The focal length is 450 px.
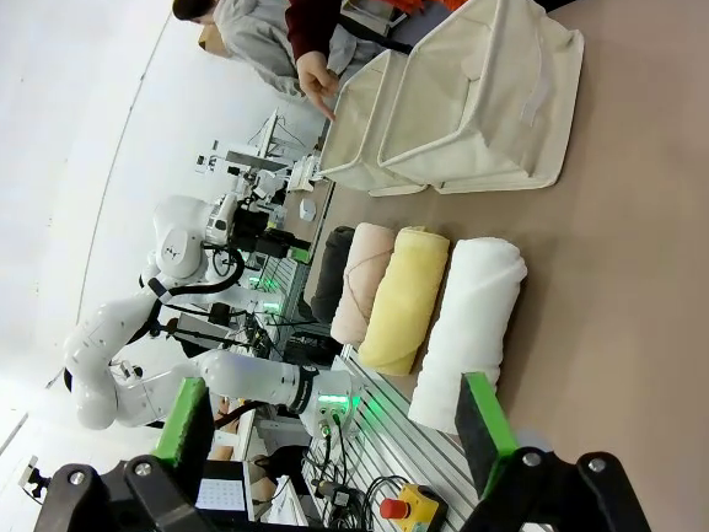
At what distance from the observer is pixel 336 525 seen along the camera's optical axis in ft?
3.194

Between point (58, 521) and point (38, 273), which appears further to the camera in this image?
point (38, 273)

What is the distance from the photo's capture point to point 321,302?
110.9 centimetres

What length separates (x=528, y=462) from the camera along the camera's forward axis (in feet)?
0.306

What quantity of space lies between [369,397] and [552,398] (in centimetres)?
69.2

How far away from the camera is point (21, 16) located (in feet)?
10.619

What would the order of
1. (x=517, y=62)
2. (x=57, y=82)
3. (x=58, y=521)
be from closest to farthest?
(x=58, y=521) → (x=517, y=62) → (x=57, y=82)

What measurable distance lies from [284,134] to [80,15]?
2.652 meters

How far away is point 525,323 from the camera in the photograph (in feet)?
1.516

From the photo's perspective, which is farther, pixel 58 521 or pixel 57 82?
pixel 57 82

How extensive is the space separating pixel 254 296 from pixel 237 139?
9.404 feet

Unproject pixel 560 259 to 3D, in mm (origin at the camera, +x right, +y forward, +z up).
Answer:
(218, 437, 7)

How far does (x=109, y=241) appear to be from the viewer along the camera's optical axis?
436.8cm

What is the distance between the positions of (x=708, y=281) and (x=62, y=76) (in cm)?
511.2

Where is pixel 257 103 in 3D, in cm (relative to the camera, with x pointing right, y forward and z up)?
(-103.1, 448.2, 173.5)

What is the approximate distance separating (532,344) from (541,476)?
387mm

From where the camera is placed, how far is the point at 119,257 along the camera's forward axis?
4.461 meters

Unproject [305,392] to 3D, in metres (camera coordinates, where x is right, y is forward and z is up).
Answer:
(-0.125, 1.103, -0.323)

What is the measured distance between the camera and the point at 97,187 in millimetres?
4135

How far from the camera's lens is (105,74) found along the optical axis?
3.805 meters

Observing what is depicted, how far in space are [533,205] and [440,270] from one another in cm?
17.5

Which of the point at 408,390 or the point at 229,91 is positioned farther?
the point at 229,91

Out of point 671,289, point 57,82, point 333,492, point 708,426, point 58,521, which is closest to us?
point 58,521
